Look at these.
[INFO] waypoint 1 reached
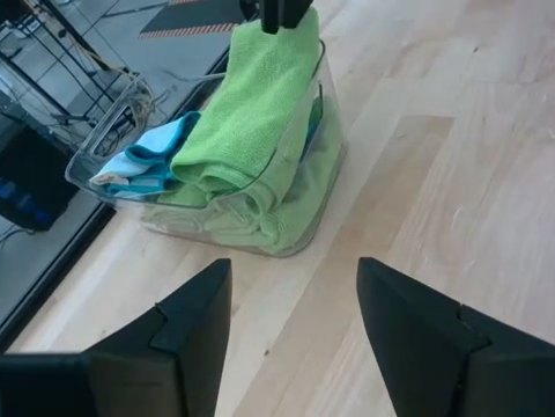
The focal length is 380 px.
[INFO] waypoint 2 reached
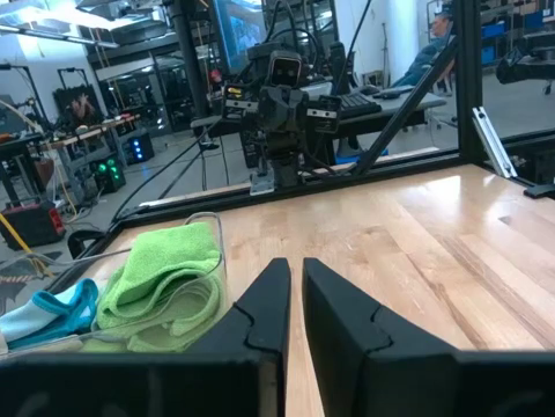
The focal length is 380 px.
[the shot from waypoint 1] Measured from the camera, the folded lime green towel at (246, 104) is 0.31 meters away.
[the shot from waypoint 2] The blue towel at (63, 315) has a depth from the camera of 0.33 meters.
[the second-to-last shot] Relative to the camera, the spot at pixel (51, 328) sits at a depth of 0.41 meters.
